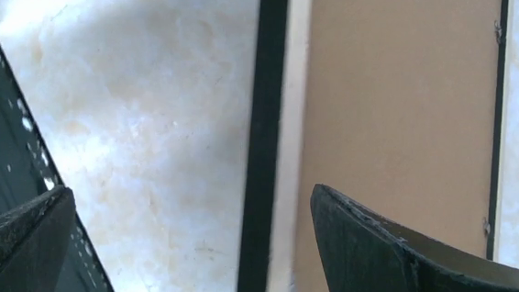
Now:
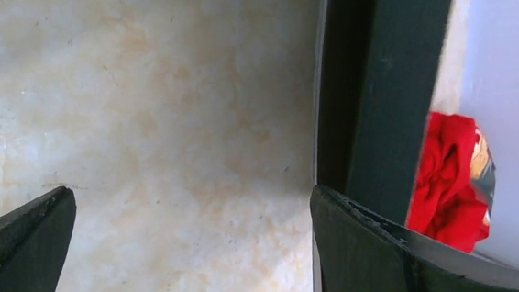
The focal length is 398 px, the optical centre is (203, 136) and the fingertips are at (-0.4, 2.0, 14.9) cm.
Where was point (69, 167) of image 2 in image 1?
[214, 236]
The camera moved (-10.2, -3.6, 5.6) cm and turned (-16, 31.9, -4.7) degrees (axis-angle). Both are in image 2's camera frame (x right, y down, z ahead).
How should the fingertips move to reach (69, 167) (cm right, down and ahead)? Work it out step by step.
In image 1: (214, 236)
Lens distortion: small
With the camera's turn undone = (214, 236) rotated by (16, -31.9, 4.7) degrees = (-32, 117)
Parallax in x = -32 - 69 = -101 px
Pixels from centre = -32 - 203 = -235 px
Depth = (focal length × move right - pixels from centre × move ahead) / parallax = (398 × (-10.2) - (-235) × 5.6) / (-101) = (-4059.6 - (-1316)) / (-101) = -2743.6 / (-101) = 27.2 cm
Right of the camera = (x - centre x) × depth / focal length = (69 - 203) × 27.2 / 398 = -9.2 cm
Down from the camera = (y - centre y) × depth / focal length = (167 - 136) × 27.2 / 398 = 2.1 cm
From the fingertips = (right, down, depth) - fingertips = (-9.2, 2.1, 27.2) - (-0.4, 2.0, 14.9) = (-8.8, 0.1, 12.3) cm
Would the fingertips close on that exact spot? no
